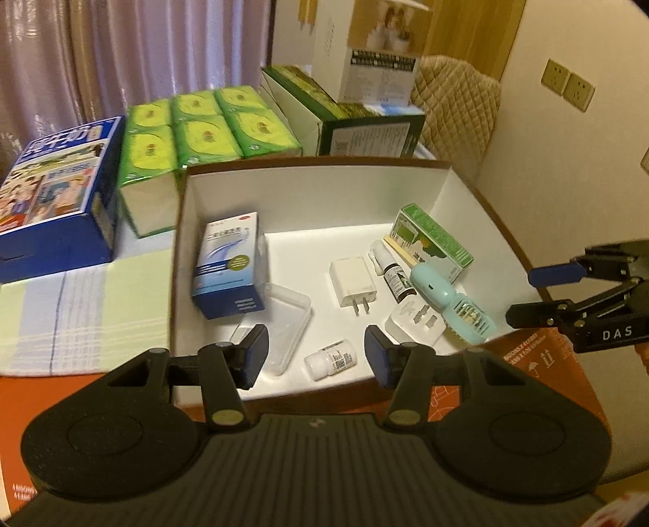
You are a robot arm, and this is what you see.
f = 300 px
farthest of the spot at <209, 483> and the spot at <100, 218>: The spot at <100, 218>.
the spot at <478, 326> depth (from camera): 11 inches.
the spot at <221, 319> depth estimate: 12 inches.
